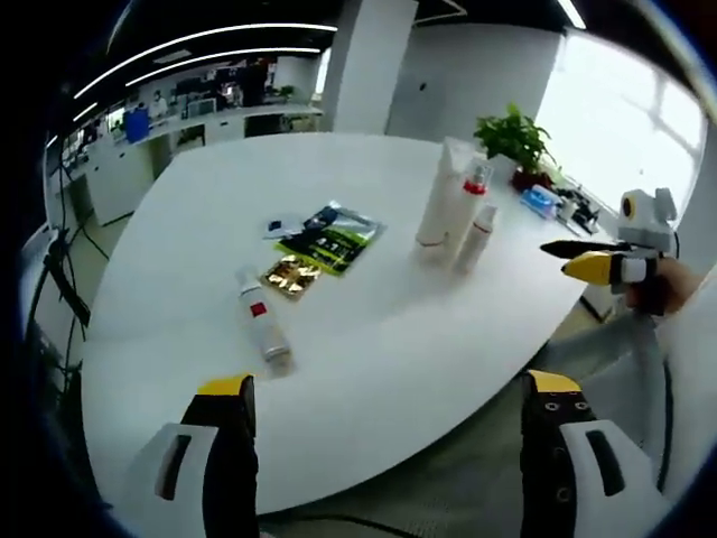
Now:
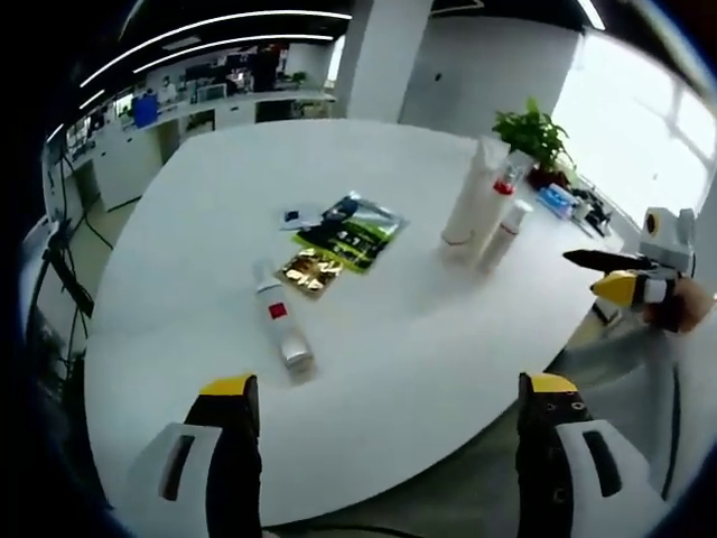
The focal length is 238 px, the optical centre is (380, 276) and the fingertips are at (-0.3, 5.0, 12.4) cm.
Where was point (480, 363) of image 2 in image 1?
[458, 358]
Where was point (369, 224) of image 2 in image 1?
[347, 231]
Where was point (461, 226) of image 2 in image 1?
[433, 228]
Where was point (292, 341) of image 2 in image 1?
[271, 337]
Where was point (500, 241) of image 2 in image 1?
[474, 240]
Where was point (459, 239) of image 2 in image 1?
[433, 240]
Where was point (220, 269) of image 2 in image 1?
[207, 276]
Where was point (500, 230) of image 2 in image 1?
[473, 229]
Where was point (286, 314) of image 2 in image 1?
[266, 313]
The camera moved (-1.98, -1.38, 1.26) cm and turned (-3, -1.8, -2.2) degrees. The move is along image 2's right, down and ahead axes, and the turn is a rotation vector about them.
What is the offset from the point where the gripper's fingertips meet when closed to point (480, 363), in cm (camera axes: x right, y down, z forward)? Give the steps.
Match in image 1: (458, 358)
Lens distortion: too large to triangulate
Depth by eye: about 23.2 cm
Right of the camera: about 10.9 cm
Down from the camera: about 9.5 cm
Offset = (right, down, depth) - fingertips = (10.9, 9.5, 23.2) - (-0.3, 5.0, 12.4) = (11.2, 4.5, 10.8) cm
Between the fingers? no
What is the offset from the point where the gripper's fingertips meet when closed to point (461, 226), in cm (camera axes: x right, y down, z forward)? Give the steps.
Match in image 1: (433, 228)
Lens distortion: too large to triangulate
Depth by eye: about 29.8 cm
Right of the camera: about 10.6 cm
Down from the camera: about -6.6 cm
Offset = (right, down, depth) - fingertips = (10.6, -6.6, 29.8) - (-0.3, 5.0, 12.4) = (10.9, -11.6, 17.4) cm
Between the fingers? no
